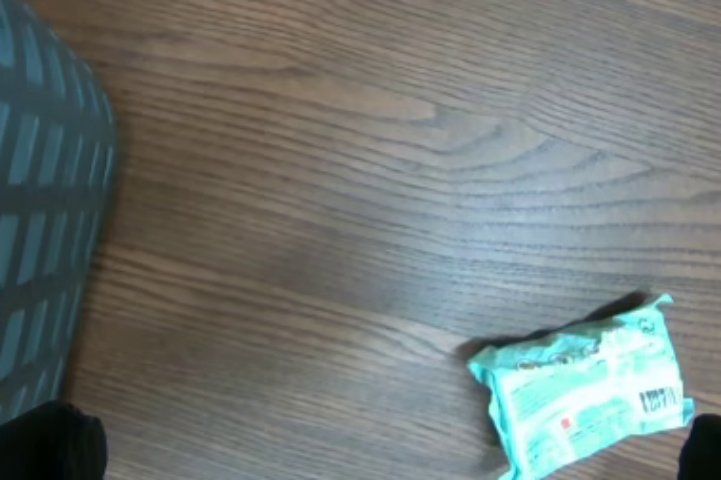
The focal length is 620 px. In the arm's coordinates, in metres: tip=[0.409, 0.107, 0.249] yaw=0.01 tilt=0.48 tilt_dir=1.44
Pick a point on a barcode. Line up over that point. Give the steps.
Barcode: at (659, 399)
Where the gripper would land: (353, 288)
Gap right in the picture ≈ 0.170 m
Gap up in the picture ≈ -0.059 m
Picture right, in the arm's axes = (cos(yaw), sin(yaw)) = (cos(0.01), sin(0.01)) = (1.000, 0.010)
Picture up, in the arm's axes = (-sin(yaw), cos(yaw)) = (-0.010, 1.000)
Move = gap right × picture right + gap up × picture up = 0.170 × (1.000, 0.010) + (-0.059) × (-0.010, 1.000) = (0.171, -0.057) m
New position = tip + move = (0.409, 0.107) + (0.171, -0.057) = (0.580, 0.050) m
Length of the move = √(0.171² + (-0.057)²) = 0.180 m
Lined up before moving (within 0.02 m)? 0.180 ≥ 0.02, so no
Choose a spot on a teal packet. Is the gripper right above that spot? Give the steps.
Teal packet: at (583, 383)
Where the gripper would land: (353, 288)
Gap right in the picture ≈ 0.125 m
Gap up in the picture ≈ -0.048 m
Picture right, in the arm's axes = (cos(yaw), sin(yaw)) = (cos(0.01), sin(0.01)) = (1.000, 0.010)
Picture up, in the arm's axes = (-sin(yaw), cos(yaw)) = (-0.010, 1.000)
Move = gap right × picture right + gap up × picture up = 0.125 × (1.000, 0.010) + (-0.048) × (-0.010, 1.000) = (0.125, -0.047) m
New position = tip + move = (0.409, 0.107) + (0.125, -0.047) = (0.534, 0.060) m
Length of the move = √(0.125² + (-0.047)²) = 0.134 m
Lined up (within 0.02 m)? 0.134 ≥ 0.02, so no
